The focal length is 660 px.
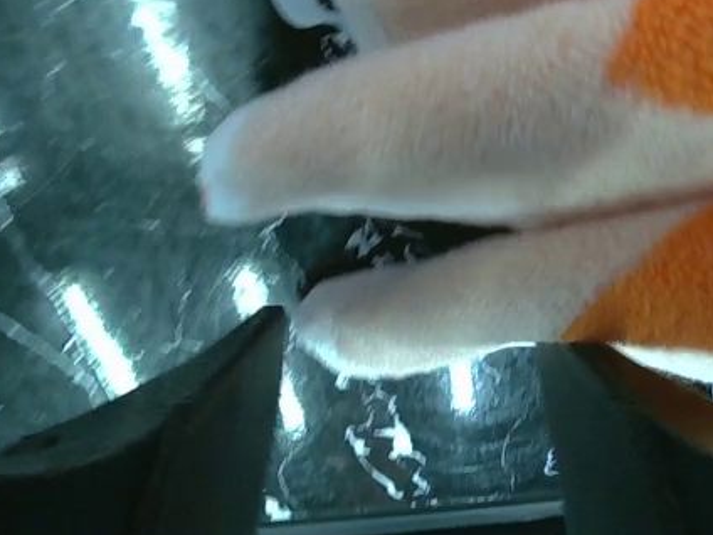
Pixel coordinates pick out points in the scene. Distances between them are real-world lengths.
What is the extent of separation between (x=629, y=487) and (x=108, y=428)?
0.069 m

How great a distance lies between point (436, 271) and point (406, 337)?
1.4 centimetres

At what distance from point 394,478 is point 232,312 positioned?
0.289ft

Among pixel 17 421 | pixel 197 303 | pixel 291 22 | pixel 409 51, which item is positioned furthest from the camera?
pixel 17 421

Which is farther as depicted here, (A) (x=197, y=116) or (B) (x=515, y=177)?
(A) (x=197, y=116)

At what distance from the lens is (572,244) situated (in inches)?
4.24

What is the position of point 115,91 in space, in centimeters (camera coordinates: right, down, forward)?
(-4.6, -3.3, 12.8)

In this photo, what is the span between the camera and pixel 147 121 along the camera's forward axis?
132 mm

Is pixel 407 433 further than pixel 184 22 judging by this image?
Yes

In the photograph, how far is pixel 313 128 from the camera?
0.325ft

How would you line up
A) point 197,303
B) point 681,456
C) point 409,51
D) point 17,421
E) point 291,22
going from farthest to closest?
point 17,421 → point 197,303 → point 291,22 → point 409,51 → point 681,456

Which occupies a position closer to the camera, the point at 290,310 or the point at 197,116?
the point at 197,116

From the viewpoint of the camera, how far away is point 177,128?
5.23 inches

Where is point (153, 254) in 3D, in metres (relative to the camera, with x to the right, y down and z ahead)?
(-0.046, -0.003, 0.155)

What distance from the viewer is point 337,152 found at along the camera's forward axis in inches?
3.89

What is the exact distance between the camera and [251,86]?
12.6 cm

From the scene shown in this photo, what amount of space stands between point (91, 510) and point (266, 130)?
5.8 cm

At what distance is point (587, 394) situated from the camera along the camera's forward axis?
4.24 inches

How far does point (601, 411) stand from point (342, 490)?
0.456 ft

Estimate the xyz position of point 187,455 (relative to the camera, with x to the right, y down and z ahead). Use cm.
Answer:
(-2.3, 2.5, 9.2)

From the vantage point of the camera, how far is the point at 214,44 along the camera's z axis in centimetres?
12.1

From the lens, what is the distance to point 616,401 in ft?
0.302

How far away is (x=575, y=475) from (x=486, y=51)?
0.076 metres
